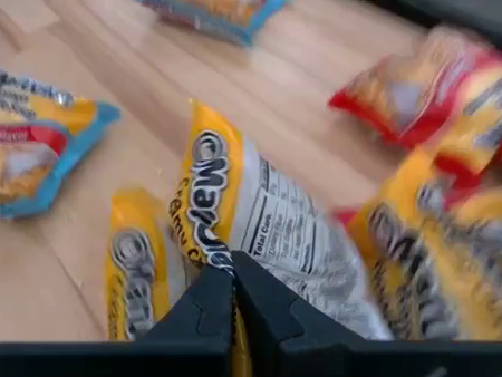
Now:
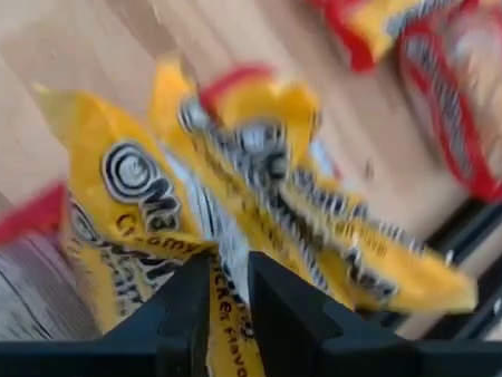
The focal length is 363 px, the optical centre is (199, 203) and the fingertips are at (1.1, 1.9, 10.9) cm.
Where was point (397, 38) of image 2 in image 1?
[496, 150]
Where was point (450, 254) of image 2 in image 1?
out of view
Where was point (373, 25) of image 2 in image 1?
[462, 147]
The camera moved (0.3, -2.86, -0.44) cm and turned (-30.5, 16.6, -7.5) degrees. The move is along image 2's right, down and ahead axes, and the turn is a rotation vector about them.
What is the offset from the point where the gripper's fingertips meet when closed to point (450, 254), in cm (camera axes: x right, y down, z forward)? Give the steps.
Same point in image 1: out of view, so can't triangulate
Estimated depth ≈ 25.2 cm
Right of the camera ≈ 17.7 cm
Down from the camera ≈ 3.6 cm
From the fingertips = (right, down, depth) − fingertips = (17.7, 3.6, 25.2) − (1.1, 1.9, 10.9) = (16.6, 1.7, 14.3) cm
Would the fingertips close on that exact spot? no
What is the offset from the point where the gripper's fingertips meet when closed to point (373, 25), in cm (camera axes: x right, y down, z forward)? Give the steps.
Same point in image 1: (462, 147)
Lens distortion: small
Without the rotation = (462, 147) rotated by (30.5, -16.6, 7.5) degrees = (379, -27)
Disparity in y = -27 − 25 = -52 px
Pixels from centre = -27 − 203 = -230 px
Depth = (focal length × move down − pixels from centre × move ahead) ÷ disparity = (363 × (-2.86) − (-230) × (-0.44)) ÷ (-52) = (-1038.18 − 101.2) ÷ (-52) = -1139.38 ÷ (-52) = 21.9 cm
Right of the camera ≈ 10.6 cm
Down from the camera ≈ -10.9 cm
From the fingertips = (right, down, depth) − fingertips = (10.6, -10.9, 21.9) − (1.1, 1.9, 10.9) = (9.5, -12.8, 11.0) cm
Would the fingertips close on that exact spot? no
